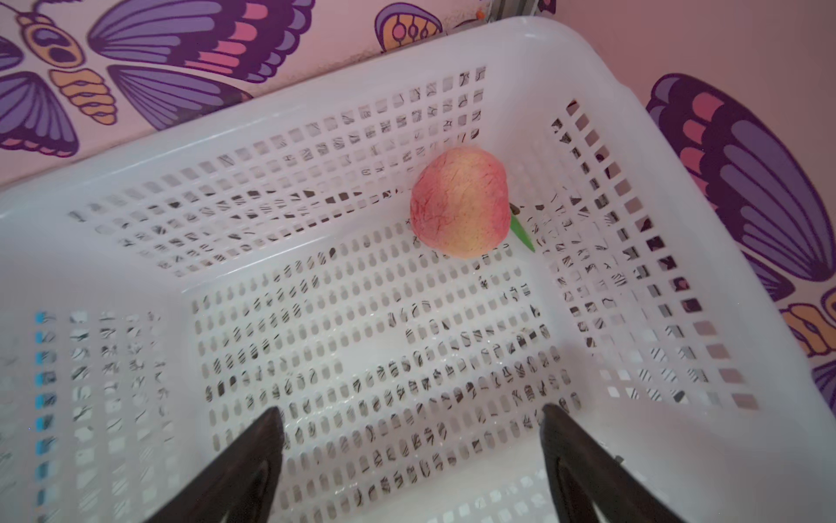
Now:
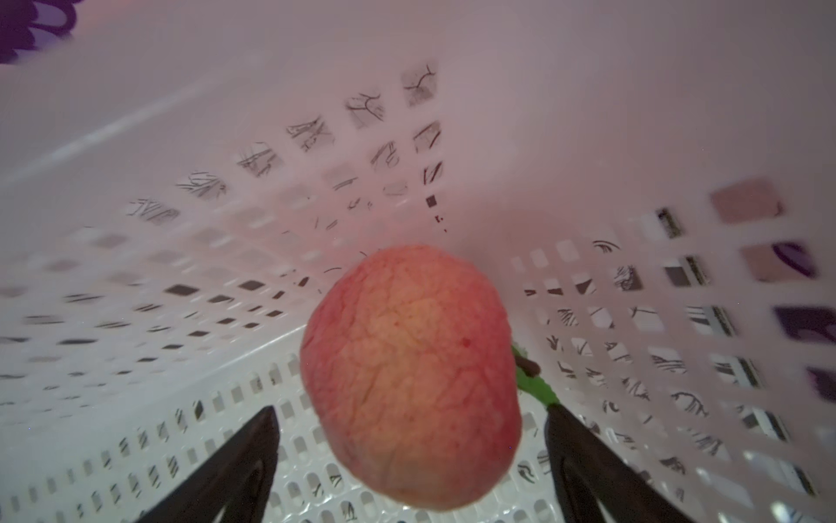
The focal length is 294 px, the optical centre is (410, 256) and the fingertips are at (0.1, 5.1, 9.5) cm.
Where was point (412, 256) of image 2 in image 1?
[467, 149]
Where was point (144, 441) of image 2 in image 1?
[295, 268]
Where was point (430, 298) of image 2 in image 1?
[474, 165]
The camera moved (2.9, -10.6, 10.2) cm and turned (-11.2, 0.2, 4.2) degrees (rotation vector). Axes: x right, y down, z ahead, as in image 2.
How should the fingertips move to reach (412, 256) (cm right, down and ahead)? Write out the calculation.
In image 1: (467, 149)
Lens distortion: small, but non-square pixels can throw off triangulation
Depth by eye ≈ 8.3 cm
Right of the camera = (x - centre x) · depth / focal length = (412 - 410) · 8.3 / 294 = 0.1 cm
Down from the camera = (y - centre y) · depth / focal length = (256 - 256) · 8.3 / 294 = 0.0 cm
Offset = (right, down, depth) - fingertips = (0.1, 0.0, 8.3) - (0.1, 5.1, 9.5) = (0.0, -5.1, -1.2) cm
Would the fingertips close on that exact spot? no
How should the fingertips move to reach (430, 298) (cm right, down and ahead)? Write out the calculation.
In image 1: (474, 165)
Lens distortion: small, but non-square pixels can throw off triangulation
Depth by eye ≈ 7.5 cm
Right of the camera = (x - centre x) · depth / focal length = (430 - 410) · 7.5 / 294 = 0.5 cm
Down from the camera = (y - centre y) · depth / focal length = (298 - 256) · 7.5 / 294 = 1.1 cm
Offset = (right, down, depth) - fingertips = (0.5, 1.1, 7.5) - (0.1, 5.1, 9.5) = (0.4, -4.0, -2.0) cm
Would the fingertips close on that exact spot? no
